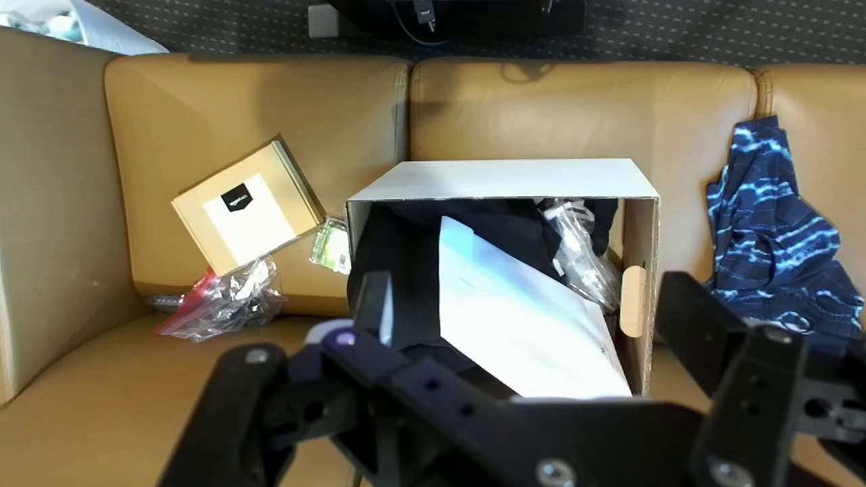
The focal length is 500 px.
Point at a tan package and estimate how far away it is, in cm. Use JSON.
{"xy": [247, 209], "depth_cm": 89.4}
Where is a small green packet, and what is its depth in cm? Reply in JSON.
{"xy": [331, 245], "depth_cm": 91.5}
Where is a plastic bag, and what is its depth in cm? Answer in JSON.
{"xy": [229, 304], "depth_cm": 97.1}
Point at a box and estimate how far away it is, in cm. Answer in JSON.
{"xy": [500, 180], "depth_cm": 70.3}
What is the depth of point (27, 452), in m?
0.682
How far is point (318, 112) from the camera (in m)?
0.886
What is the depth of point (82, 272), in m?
0.897
